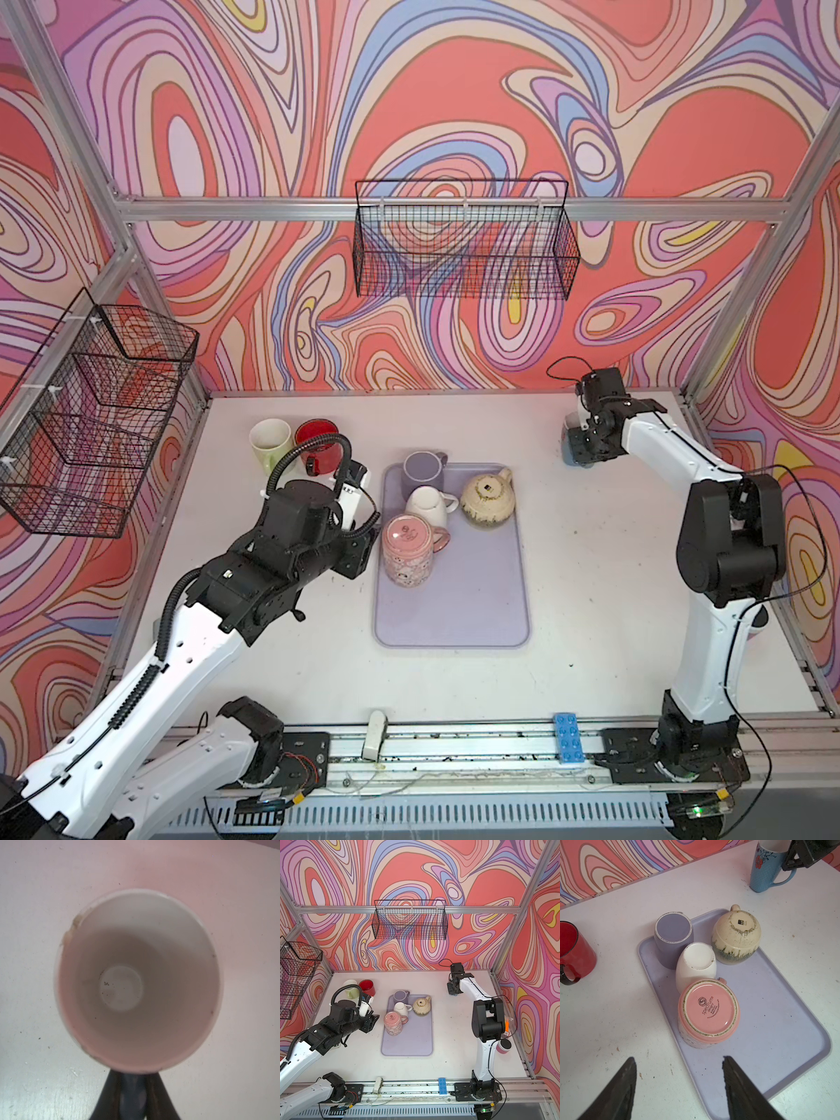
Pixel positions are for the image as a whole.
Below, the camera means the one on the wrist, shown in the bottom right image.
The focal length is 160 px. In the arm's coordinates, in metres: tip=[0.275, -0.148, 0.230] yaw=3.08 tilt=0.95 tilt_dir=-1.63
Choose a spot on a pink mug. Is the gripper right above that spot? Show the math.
Pink mug: at (709, 1009)
Where the gripper would land: (678, 1066)
Gap right in the picture ≈ 0.042 m
Gap up in the picture ≈ 0.065 m
Picture right, in the arm's axes = (cos(yaw), sin(yaw)) = (cos(3.08), sin(3.08)) = (-0.998, 0.062)
Picture up, in the arm's axes = (-sin(yaw), cos(yaw)) = (-0.062, -0.998)
Move = gap right * picture right + gap up * picture up = 0.042 * (-0.998, 0.062) + 0.065 * (-0.062, -0.998) = (-0.046, -0.062) m
Target = tip + move = (0.275, -0.148) + (-0.046, -0.062) = (0.229, -0.210) m
Length of the move = sqrt((-0.046)^2 + (-0.062)^2) = 0.077 m
Lined up (within 0.02 m)? 0.077 >= 0.02, so no
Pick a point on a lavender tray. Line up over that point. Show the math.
Lavender tray: at (794, 1033)
Where the gripper would land: (678, 1066)
Gap right in the picture ≈ 0.228 m
Gap up in the picture ≈ 0.051 m
Picture right, in the arm's axes = (cos(yaw), sin(yaw)) = (cos(3.08), sin(3.08)) = (-0.998, 0.062)
Picture up, in the arm's axes = (-sin(yaw), cos(yaw)) = (-0.062, -0.998)
Move = gap right * picture right + gap up * picture up = 0.228 * (-0.998, 0.062) + 0.051 * (-0.062, -0.998) = (-0.231, -0.037) m
Target = tip + move = (0.275, -0.148) + (-0.231, -0.037) = (0.044, -0.185) m
Length of the move = sqrt((-0.231)^2 + (-0.037)^2) = 0.234 m
Lined up before moving (within 0.02 m)? 0.234 >= 0.02, so no
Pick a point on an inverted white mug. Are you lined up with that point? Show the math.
Inverted white mug: at (695, 961)
Where the gripper would land: (678, 1066)
Gap right in the picture ≈ 0.029 m
Gap up in the picture ≈ 0.143 m
Picture right, in the arm's axes = (cos(yaw), sin(yaw)) = (cos(3.08), sin(3.08)) = (-0.998, 0.062)
Picture up, in the arm's axes = (-sin(yaw), cos(yaw)) = (-0.062, -0.998)
Move = gap right * picture right + gap up * picture up = 0.029 * (-0.998, 0.062) + 0.143 * (-0.062, -0.998) = (-0.038, -0.141) m
Target = tip + move = (0.275, -0.148) + (-0.038, -0.141) = (0.237, -0.289) m
Length of the move = sqrt((-0.038)^2 + (-0.141)^2) = 0.146 m
Lined up (within 0.02 m)? 0.146 >= 0.02, so no
